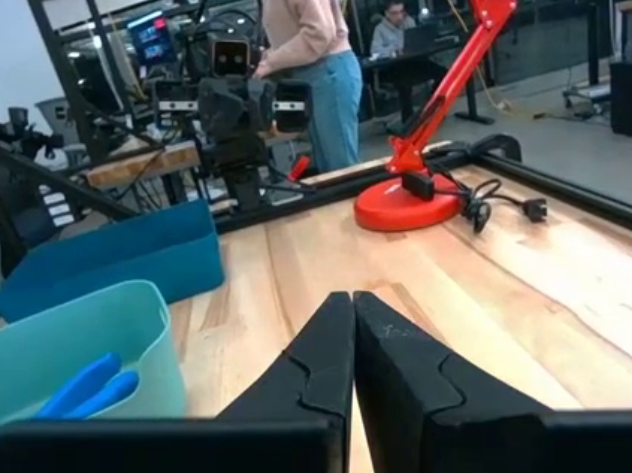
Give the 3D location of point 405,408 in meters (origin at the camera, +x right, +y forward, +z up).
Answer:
(0.013, 0.070, -0.024)

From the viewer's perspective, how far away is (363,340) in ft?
0.291

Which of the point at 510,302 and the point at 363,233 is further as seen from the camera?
the point at 363,233

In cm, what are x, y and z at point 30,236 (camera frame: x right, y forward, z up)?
(-44.9, 75.8, 0.0)

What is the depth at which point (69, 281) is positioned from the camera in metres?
0.521

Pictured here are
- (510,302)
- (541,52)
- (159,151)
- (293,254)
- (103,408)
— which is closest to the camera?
(103,408)

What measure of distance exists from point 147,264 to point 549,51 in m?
5.338

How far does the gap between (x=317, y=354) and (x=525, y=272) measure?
16.73 inches

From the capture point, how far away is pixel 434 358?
7.4 centimetres

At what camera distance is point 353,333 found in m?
0.086

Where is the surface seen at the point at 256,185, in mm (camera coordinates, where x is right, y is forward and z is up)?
(-93, 757, 78)

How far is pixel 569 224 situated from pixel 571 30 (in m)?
5.067

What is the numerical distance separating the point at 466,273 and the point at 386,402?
0.419 metres

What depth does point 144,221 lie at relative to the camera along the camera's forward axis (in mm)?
692

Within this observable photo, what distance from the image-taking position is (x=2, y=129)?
1.674 meters

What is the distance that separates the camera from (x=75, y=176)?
1.763 meters

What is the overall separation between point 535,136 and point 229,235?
376.8 cm

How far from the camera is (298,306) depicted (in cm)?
49.5

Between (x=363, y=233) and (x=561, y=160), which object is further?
(x=561, y=160)

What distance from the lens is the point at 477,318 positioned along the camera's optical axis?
1.327 ft

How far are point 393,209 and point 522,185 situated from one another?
18.2 cm

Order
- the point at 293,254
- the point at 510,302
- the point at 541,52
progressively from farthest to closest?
1. the point at 541,52
2. the point at 293,254
3. the point at 510,302

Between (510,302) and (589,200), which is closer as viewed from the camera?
(510,302)
